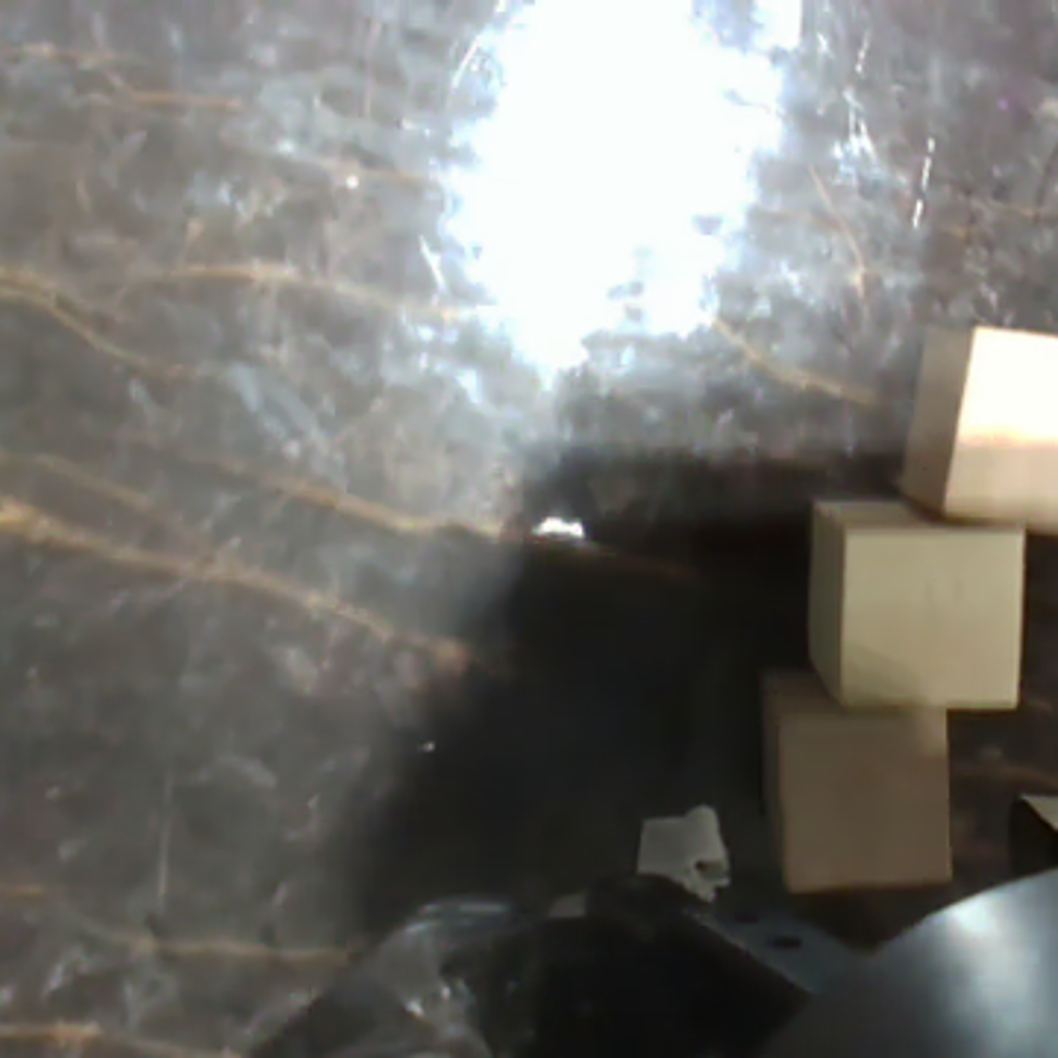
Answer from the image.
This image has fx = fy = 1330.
Query: In the real world, how wide is the tan block near (856, 762)?
Result: Maybe 30 mm.
Query: How far does the camera sit from the tan block near (856, 762)?
Result: The camera is 221 mm from the tan block near (856, 762).
